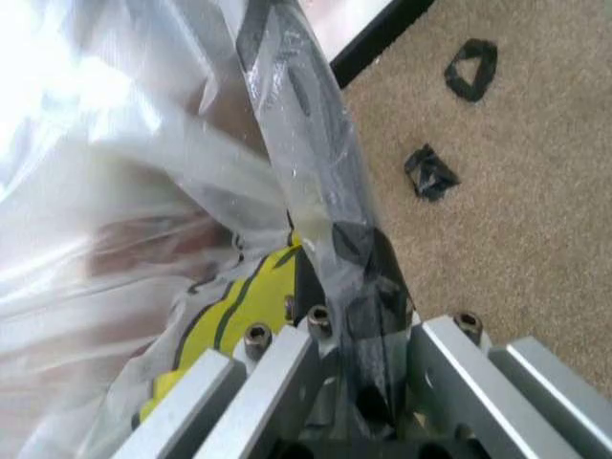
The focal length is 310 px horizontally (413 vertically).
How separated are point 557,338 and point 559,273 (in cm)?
5.3

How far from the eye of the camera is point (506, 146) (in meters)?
0.383

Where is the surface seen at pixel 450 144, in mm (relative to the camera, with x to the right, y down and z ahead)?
(199, -88, 419)

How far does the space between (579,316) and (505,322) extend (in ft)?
0.211

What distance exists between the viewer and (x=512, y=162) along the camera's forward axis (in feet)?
1.235

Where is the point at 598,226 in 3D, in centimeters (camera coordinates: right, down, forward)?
(30.8, -0.4, 32.3)

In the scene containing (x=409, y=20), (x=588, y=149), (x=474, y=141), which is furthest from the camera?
(x=409, y=20)

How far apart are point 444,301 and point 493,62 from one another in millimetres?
245

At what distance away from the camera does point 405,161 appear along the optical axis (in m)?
0.449

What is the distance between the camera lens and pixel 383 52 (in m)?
0.496

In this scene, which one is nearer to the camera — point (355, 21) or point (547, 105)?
point (547, 105)

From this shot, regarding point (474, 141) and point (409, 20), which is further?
point (409, 20)

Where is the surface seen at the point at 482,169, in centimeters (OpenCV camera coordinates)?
(22.7, -5.9, 39.3)

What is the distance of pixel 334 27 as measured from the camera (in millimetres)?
446

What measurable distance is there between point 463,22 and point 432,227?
22.4 centimetres

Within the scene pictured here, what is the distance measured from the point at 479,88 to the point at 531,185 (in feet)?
0.388

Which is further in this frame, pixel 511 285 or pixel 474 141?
pixel 474 141

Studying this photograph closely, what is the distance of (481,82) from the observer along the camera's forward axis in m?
0.411

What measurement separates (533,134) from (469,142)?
6.8 centimetres

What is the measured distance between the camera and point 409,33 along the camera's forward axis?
47.7 cm

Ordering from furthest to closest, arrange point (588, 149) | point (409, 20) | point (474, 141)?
point (409, 20), point (474, 141), point (588, 149)

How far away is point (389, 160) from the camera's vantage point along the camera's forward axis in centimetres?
46.2

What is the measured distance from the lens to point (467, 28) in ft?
1.417
